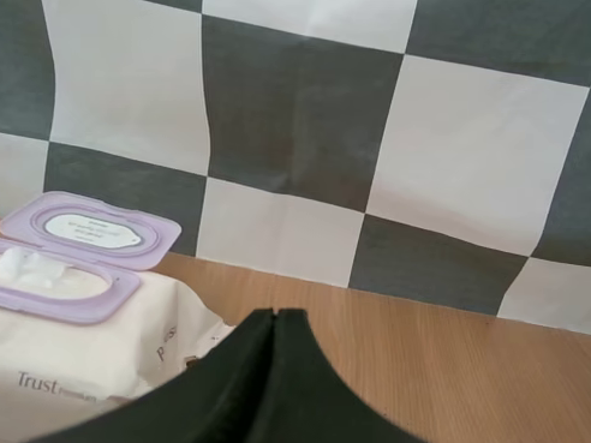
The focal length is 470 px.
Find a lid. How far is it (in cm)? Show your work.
Position in the image: (72, 225)
Opposite edges: (16, 210), (167, 250)
Size in the image = √((167 − 16)² + (250 − 210)²) = 156 px
True size ≈ 11.1 cm
Distance from the camera = focal length × true size ÷ size in the image = 470 × 11.1 ÷ 156 = 33.4 cm
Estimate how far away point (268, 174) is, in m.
0.436
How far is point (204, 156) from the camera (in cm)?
43.9
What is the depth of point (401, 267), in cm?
46.1
